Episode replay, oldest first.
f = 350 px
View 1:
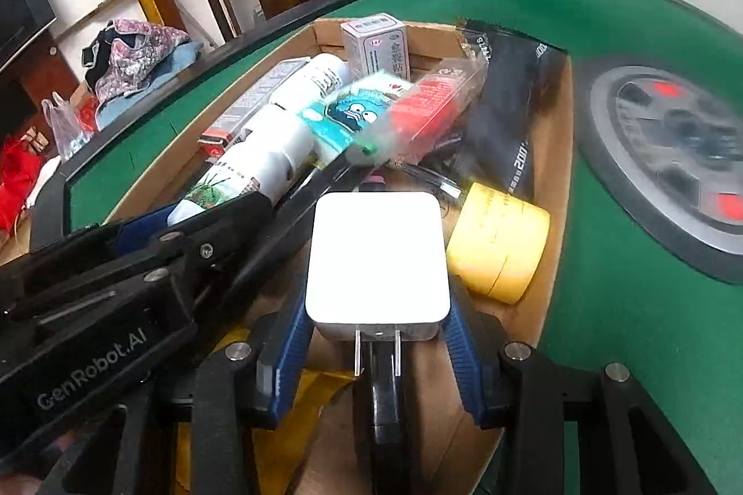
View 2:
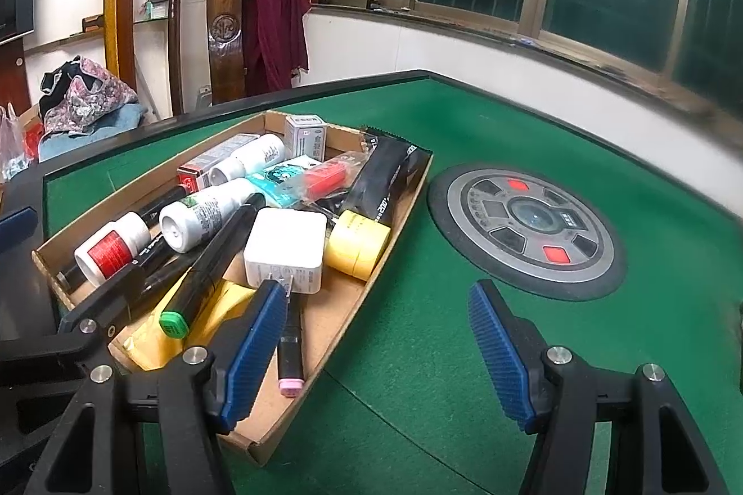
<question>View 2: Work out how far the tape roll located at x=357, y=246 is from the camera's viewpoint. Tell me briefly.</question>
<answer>Close to 8.3 inches.</answer>
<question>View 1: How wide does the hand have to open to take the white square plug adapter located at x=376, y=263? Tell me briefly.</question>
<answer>Best guess: 1.8 inches.</answer>
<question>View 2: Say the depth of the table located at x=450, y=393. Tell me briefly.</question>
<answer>Approximately 6.6 inches.</answer>
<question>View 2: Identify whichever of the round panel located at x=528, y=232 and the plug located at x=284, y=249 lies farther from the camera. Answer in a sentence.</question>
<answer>The round panel is deeper.</answer>
